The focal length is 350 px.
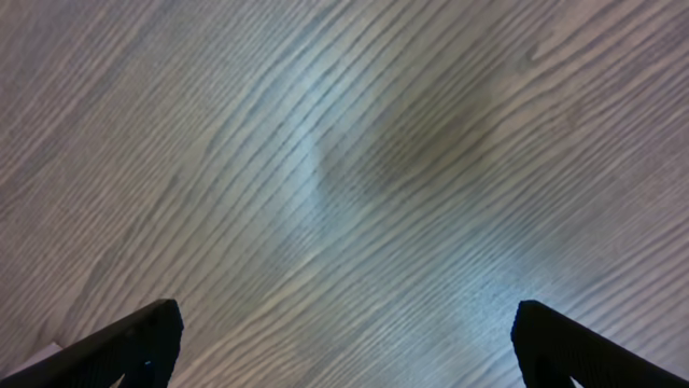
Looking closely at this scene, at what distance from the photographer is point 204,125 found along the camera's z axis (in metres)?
0.264

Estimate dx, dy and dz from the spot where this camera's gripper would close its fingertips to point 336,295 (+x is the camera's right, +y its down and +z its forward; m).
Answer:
(-0.004, 0.049, 0.190)

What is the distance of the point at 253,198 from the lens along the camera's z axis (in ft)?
0.896

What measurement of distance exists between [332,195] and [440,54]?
127mm

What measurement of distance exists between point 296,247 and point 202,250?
7.8 centimetres

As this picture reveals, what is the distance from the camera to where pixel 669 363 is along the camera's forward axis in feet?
0.905

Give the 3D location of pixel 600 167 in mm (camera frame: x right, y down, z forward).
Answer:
(186, -18, 248)

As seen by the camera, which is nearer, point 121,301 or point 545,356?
point 545,356

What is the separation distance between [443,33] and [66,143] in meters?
0.300

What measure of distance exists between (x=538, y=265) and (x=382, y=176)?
5.47 inches

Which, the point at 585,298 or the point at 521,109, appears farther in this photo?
the point at 585,298

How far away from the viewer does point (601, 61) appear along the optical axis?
9.20 inches

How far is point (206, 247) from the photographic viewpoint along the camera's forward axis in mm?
285

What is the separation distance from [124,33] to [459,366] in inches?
14.56

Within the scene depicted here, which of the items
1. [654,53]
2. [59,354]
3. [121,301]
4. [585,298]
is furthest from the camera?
[121,301]

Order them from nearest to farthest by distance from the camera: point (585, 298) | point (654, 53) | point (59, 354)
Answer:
1. point (59, 354)
2. point (654, 53)
3. point (585, 298)

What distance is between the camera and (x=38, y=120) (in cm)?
27.4

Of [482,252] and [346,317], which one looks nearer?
[482,252]

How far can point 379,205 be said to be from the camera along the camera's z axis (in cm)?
26.7

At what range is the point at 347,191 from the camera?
0.873 feet

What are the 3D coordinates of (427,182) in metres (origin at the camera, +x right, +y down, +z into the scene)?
(0.064, -0.007, 0.260)

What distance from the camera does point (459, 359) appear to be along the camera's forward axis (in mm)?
289

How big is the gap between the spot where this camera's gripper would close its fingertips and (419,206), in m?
0.181

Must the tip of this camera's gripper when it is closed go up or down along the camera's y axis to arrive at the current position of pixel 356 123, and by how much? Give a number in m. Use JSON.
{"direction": "up", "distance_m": 0.085}

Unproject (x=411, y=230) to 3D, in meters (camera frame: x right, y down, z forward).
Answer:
(0.054, 0.029, 0.268)

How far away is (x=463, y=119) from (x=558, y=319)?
194mm

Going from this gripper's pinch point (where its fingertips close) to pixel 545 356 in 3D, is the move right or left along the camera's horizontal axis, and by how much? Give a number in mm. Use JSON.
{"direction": "right", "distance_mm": 47}
